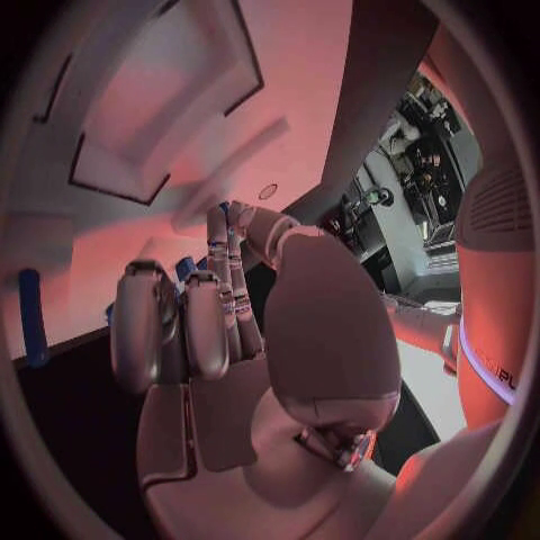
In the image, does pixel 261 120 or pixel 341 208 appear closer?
pixel 261 120

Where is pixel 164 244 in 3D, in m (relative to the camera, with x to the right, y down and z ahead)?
(-0.097, -0.018, 0.123)

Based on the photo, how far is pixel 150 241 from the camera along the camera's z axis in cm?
10.5

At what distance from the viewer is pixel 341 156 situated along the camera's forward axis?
191 mm

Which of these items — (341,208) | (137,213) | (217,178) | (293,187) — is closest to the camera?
(137,213)

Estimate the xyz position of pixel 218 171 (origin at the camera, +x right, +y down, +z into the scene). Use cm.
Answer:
(-3.3, -5.3, 9.3)

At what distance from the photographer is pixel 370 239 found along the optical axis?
137.3 cm

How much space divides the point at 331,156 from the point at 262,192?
110 mm

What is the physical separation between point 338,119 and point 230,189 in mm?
117

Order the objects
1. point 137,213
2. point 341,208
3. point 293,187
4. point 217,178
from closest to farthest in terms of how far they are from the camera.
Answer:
point 137,213 → point 217,178 → point 293,187 → point 341,208

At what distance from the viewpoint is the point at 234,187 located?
0.386 feet

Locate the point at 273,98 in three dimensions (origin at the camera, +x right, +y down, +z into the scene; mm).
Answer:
(4, -79, 67)

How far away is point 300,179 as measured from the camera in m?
0.185

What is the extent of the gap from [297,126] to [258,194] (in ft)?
0.225

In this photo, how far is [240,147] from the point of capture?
86 mm

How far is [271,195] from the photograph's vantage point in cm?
17.2

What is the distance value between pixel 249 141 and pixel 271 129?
1.8 centimetres

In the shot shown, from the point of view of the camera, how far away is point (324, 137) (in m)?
0.127

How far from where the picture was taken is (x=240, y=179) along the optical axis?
0.373 feet

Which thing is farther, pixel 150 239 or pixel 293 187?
pixel 293 187

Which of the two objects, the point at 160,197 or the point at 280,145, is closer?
the point at 160,197

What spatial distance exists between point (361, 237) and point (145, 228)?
170.0 centimetres

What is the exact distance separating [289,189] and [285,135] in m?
0.096
